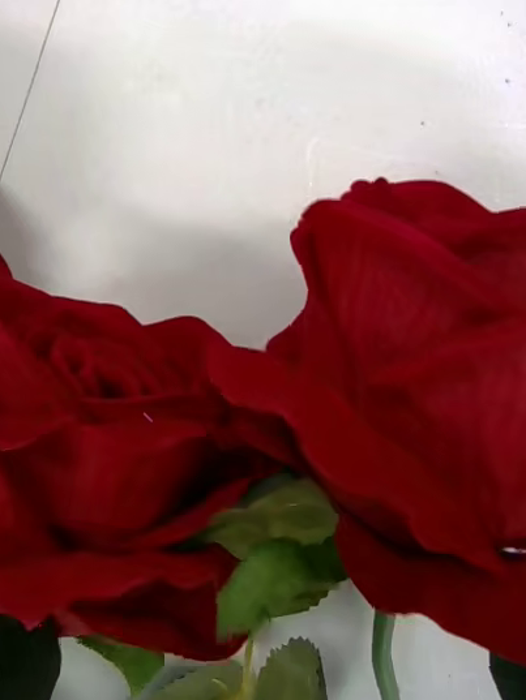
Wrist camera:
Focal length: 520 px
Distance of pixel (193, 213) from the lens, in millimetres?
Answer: It's 126 mm away.
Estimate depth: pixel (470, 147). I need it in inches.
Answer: Approximately 4.7 in.
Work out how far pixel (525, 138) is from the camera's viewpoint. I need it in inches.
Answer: About 4.7 in from the camera.
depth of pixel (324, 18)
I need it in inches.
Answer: Roughly 4.8 in from the viewpoint.
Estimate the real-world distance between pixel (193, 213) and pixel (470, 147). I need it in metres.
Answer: Around 0.067 m.
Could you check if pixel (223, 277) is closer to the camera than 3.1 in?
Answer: no
